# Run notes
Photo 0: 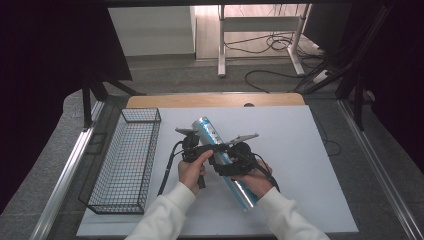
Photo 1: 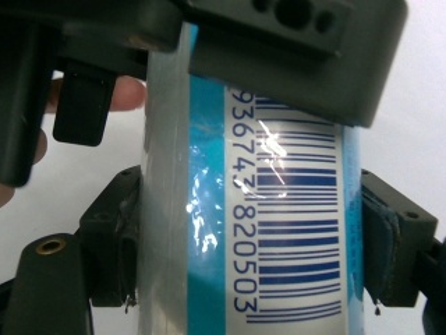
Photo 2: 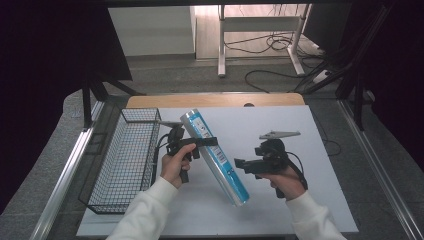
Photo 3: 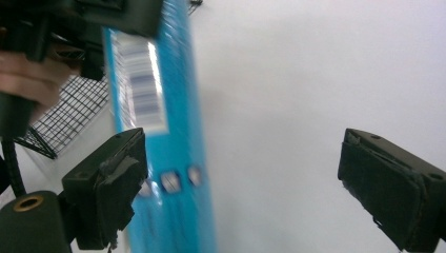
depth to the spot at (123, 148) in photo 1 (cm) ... 22
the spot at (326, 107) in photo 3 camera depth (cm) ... 25
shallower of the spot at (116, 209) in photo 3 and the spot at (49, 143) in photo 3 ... spot at (116, 209) in photo 3
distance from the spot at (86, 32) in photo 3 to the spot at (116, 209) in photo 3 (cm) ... 17
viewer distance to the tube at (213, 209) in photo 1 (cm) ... 5
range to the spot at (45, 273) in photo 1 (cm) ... 5
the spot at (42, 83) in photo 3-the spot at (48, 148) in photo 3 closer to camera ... spot at (42, 83) in photo 3
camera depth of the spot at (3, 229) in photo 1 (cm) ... 21
